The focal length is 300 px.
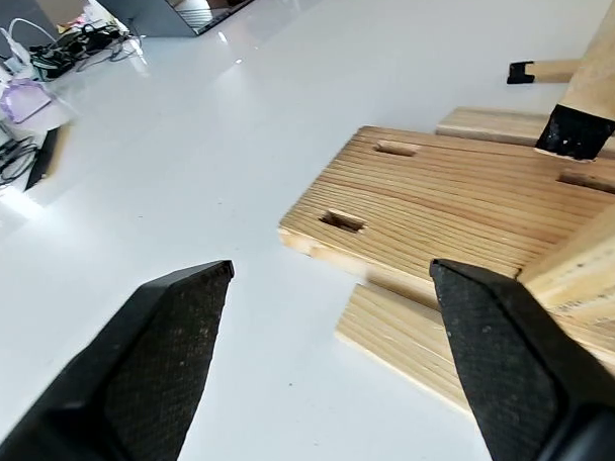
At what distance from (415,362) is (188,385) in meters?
0.127

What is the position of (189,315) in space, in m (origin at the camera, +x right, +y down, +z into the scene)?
(-0.028, 0.021, 0.074)

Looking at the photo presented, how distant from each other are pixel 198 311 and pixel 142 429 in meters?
0.028

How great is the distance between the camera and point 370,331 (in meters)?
0.178

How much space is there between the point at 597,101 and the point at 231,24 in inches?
30.10

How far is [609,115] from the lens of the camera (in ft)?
0.562

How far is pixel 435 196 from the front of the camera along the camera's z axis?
0.706ft

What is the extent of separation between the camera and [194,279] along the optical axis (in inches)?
3.12

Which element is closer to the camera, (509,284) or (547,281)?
(509,284)

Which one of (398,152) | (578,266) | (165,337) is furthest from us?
(398,152)

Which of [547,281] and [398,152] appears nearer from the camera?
[547,281]

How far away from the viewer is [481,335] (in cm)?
6.7

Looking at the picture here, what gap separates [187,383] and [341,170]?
0.221m

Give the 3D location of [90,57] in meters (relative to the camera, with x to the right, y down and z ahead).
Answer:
(-0.628, -0.501, 0.941)

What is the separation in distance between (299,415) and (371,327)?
6.6cm

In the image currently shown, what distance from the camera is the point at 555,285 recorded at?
128 mm

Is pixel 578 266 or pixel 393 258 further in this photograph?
pixel 393 258

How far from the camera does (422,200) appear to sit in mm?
217

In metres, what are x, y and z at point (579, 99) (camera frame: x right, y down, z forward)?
(0.162, -0.078, 0.179)

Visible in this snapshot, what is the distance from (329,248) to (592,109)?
0.585 ft

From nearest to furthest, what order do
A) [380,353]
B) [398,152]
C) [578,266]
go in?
[578,266]
[380,353]
[398,152]

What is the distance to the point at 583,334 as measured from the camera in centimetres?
13.3

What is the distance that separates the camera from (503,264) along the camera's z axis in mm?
168
